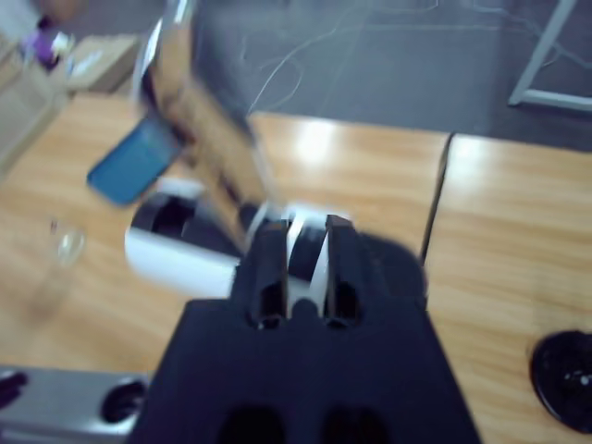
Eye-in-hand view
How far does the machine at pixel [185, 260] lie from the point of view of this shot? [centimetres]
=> The depth is 23 centimetres.
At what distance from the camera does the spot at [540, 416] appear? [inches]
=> Maybe 12 inches.
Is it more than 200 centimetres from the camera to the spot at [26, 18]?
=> yes
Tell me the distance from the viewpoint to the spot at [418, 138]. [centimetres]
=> Approximately 51 centimetres.
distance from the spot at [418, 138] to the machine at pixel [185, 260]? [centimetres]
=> Best guess: 46 centimetres.
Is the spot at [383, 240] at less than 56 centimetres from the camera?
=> yes
